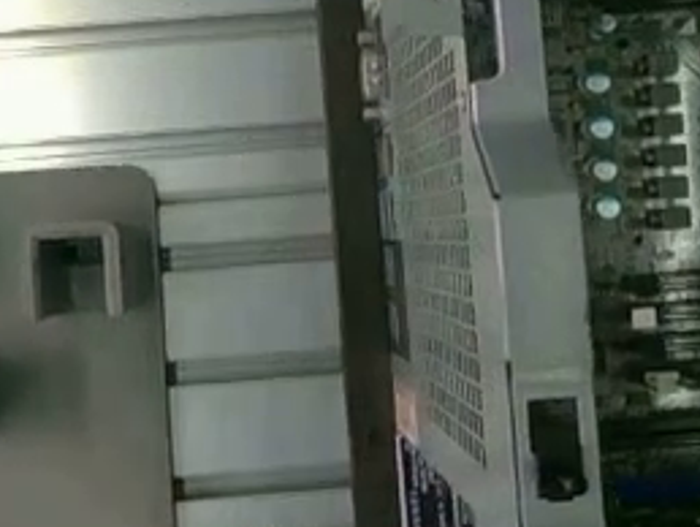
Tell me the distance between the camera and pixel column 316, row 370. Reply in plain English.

The picture puts pixel column 316, row 370 at a depth of 37.7 cm.

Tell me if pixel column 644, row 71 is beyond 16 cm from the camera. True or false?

true

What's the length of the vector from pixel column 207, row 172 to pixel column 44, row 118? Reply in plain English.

Straight-line distance, pixel column 207, row 172 to pixel column 44, row 118: 6.0 cm.

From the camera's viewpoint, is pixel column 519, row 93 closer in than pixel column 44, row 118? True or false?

true

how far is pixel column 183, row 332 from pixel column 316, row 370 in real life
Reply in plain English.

The Euclidean distance from pixel column 316, row 370 to pixel column 183, row 332 measures 4.8 cm.

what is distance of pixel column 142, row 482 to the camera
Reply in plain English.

Measured from the camera, pixel column 142, row 482 is 36.7 cm away.

